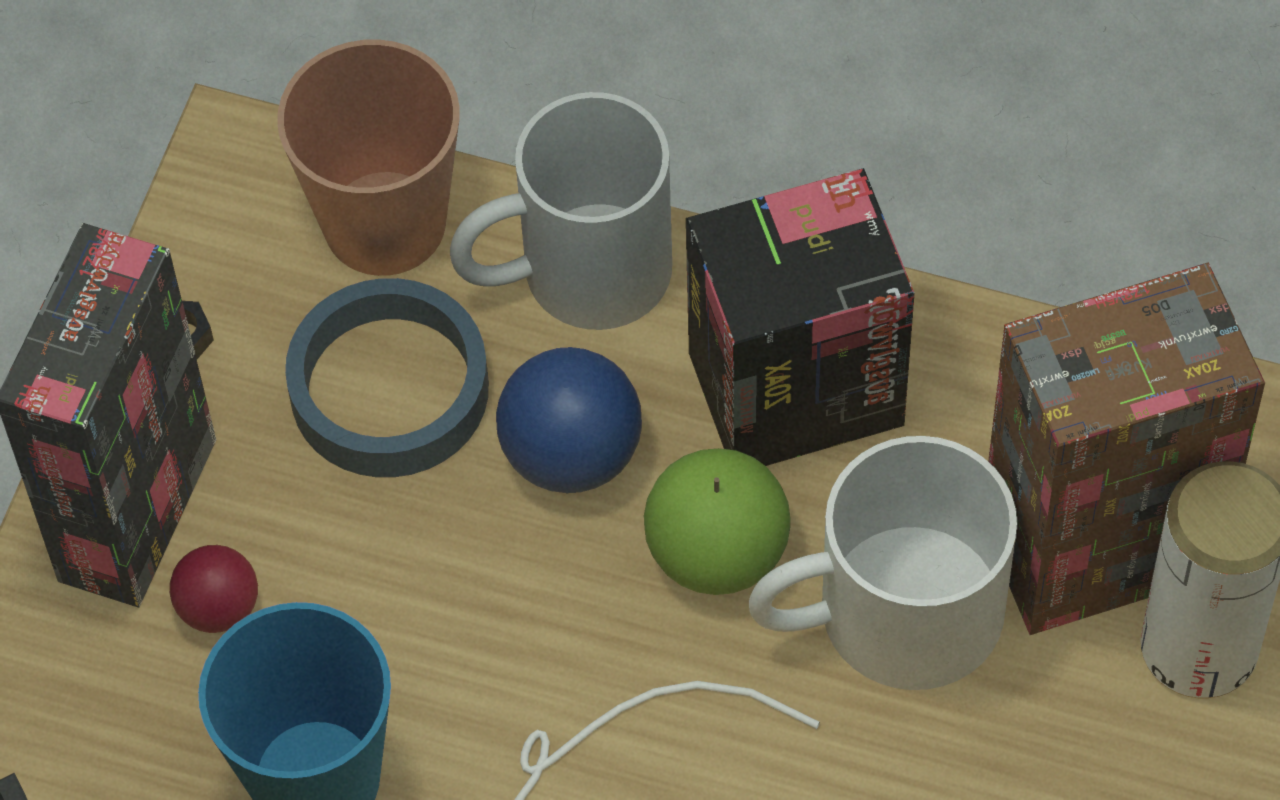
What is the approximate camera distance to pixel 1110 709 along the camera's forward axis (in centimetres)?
175.9

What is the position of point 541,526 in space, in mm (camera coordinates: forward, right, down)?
(1809, -45, 58)

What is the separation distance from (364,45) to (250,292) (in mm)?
135

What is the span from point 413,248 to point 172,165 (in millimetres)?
137

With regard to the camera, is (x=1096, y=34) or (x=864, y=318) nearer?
(x=864, y=318)

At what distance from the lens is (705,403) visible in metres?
1.84

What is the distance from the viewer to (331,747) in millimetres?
1754

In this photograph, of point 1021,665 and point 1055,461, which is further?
point 1021,665

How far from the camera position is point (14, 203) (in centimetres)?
274.8

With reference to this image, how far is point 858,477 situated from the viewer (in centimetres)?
173.5

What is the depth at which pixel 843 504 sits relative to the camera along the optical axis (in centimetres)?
174.1

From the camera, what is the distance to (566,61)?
2.79 meters

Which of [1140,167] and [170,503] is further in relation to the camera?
[1140,167]

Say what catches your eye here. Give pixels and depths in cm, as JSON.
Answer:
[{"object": "box", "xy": [1113, 434], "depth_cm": 162.5}]

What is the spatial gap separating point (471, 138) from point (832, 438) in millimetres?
990

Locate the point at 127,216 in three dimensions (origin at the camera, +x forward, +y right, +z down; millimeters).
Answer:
(2740, -356, -128)

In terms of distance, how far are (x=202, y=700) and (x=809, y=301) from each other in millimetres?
314

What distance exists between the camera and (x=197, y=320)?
6.070 ft
